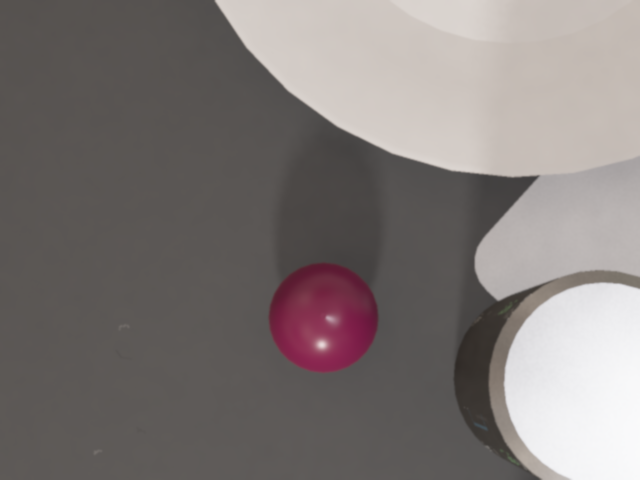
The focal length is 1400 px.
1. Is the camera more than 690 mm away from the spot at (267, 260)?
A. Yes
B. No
B.
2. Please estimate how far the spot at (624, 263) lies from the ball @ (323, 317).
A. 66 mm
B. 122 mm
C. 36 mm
B.
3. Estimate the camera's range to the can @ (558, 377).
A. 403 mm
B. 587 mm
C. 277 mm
A.
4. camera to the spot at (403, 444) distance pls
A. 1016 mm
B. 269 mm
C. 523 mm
C.
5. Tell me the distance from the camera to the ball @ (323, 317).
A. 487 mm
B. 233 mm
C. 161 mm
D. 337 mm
A.
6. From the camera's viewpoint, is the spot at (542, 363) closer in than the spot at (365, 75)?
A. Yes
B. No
A.
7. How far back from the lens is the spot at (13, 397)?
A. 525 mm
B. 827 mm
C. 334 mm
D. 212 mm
A.
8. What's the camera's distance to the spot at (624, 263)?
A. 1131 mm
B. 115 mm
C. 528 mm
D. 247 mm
C.
